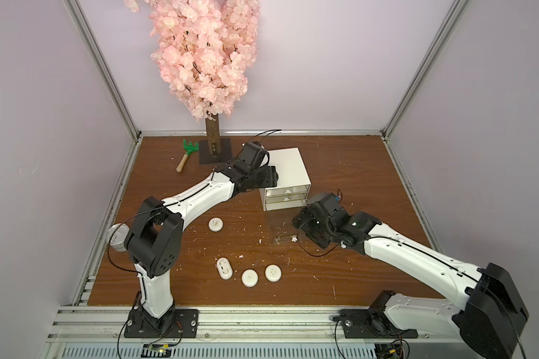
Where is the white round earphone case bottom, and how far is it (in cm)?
(250, 277), 81.2 cm
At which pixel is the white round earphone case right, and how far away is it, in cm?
(273, 271), 82.0 cm
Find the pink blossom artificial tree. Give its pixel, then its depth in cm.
(205, 48), 66.6 cm
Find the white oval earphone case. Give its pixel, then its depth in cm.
(225, 268), 83.0 cm
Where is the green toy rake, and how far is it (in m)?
(189, 148), 1.186 m
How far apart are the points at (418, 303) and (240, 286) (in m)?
0.466
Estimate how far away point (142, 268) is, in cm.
52.9
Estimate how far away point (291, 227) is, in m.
0.939
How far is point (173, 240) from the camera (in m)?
0.484
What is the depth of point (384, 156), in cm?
116.3
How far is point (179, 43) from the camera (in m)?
0.709
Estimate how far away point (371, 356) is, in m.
0.702
